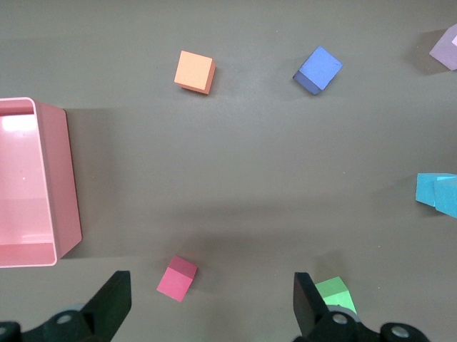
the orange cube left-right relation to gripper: left
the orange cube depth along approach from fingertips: 0.364 m
